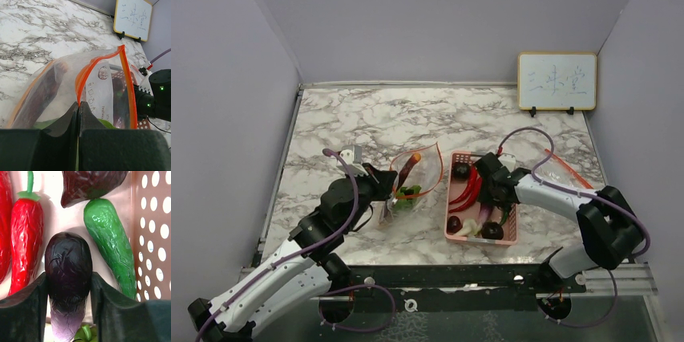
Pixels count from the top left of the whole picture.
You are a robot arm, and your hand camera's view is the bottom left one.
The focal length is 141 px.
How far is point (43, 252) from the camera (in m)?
0.147
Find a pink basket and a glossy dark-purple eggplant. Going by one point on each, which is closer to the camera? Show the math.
Pink basket: at (161, 242), depth ≈ 8.7 cm
Glossy dark-purple eggplant: at (68, 260), depth ≈ 10.9 cm
Comparison: 8.7 < 10.9
Answer: pink basket
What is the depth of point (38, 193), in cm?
12.5
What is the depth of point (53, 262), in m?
0.111
